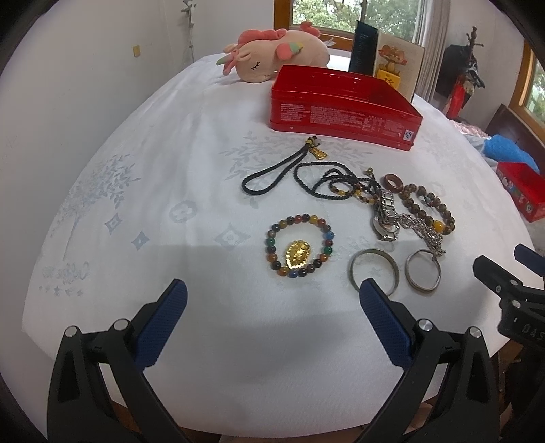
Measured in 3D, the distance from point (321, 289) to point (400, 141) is 11 inches.
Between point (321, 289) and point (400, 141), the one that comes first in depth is point (321, 289).
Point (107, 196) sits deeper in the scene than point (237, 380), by 5 inches.
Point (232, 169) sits 10 inches from the camera.
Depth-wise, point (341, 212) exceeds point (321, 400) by 4 inches.
